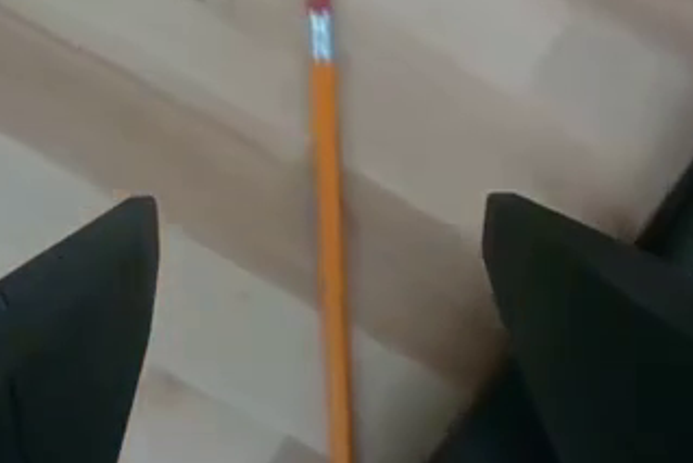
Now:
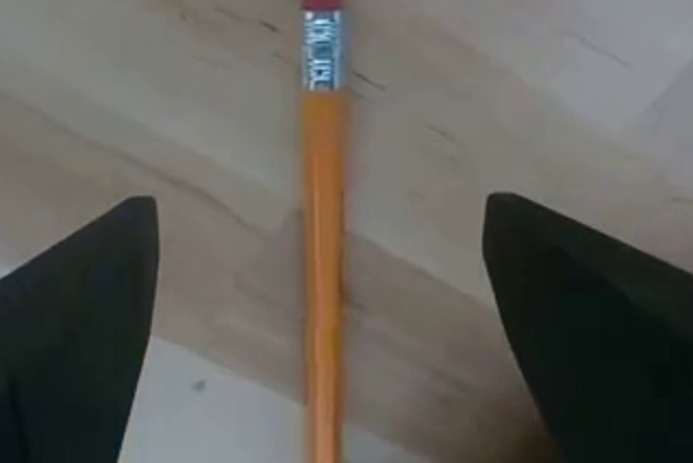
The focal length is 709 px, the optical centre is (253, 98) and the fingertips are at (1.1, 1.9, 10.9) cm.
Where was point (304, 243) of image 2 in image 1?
[315, 177]
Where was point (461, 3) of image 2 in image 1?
[402, 8]
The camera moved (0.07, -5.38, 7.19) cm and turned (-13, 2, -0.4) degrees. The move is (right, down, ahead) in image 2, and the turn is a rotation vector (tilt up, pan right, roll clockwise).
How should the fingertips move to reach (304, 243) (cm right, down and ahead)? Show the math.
In image 1: (315, 177)
Lens distortion: small
Corrected for the turn = (315, 177) rotated by (13, -2, 0.4) degrees = (290, 16)
Shift in y = 16 − 243 = -227 px
Pixels from centre = 16 − 98 = -82 px
Depth = (focal length × move down − pixels from centre × move ahead) ÷ shift = (709 × (-5.38) − (-82) × 7.19) ÷ (-227) = (-3814.42 − (-589.58)) ÷ (-227) = -3224.84 ÷ (-227) = 14.2 cm
Right of the camera = (x − centre x) × depth ÷ focal length = (304 − 253) × 14.2 ÷ 709 = 1.0 cm
Down from the camera = (y − centre y) × depth ÷ focal length = (243 − 98) × 14.2 ÷ 709 = 2.9 cm
From the fingertips = (right, down, depth) − fingertips = (1.0, 2.9, 14.2) − (1.1, 1.9, 10.9) = (-0.1, 1.0, 3.3) cm
If I closed now, would that point be between the fingertips? no
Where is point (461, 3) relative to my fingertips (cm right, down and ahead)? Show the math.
In image 1: (402, 8)
Lens distortion: small
Corrected for the turn = (402, 8) rotated by (13, -2, 0.4) degrees = (385, -161)
Shift in y = -161 − 3 = -164 px
Pixels from centre = -161 − 98 = -259 px
Depth = (focal length × move down − pixels from centre × move ahead) ÷ shift = (709 × (-5.38) − (-259) × 7.19) ÷ (-164) = (-3814.42 − (-1862.21)) ÷ (-164) = -1952.21 ÷ (-164) = 11.9 cm
Right of the camera = (x − centre x) × depth ÷ focal length = (461 − 253) × 11.9 ÷ 709 = 3.5 cm
Down from the camera = (y − centre y) × depth ÷ focal length = (3 − 98) × 11.9 ÷ 709 = -1.6 cm
From the fingertips = (right, down, depth) − fingertips = (3.5, -1.6, 11.9) − (1.1, 1.9, 10.9) = (2.4, -3.5, 1.0) cm
If I closed now, would that point be between the fingertips? no
